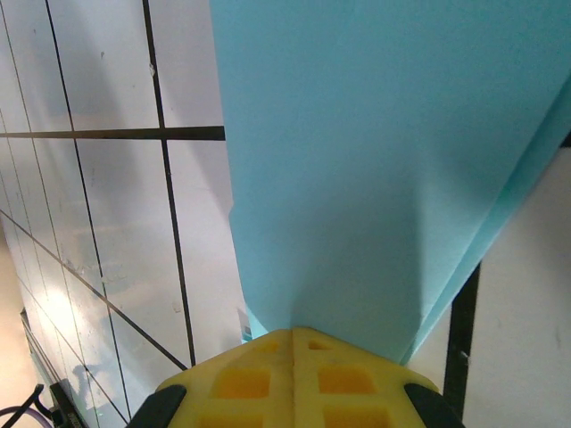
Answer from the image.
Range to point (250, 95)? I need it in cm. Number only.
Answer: 8.4
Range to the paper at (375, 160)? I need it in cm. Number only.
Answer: 6.5
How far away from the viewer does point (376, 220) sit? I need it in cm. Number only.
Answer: 6.8
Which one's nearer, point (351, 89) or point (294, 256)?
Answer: point (351, 89)
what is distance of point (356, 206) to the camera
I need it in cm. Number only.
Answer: 7.0
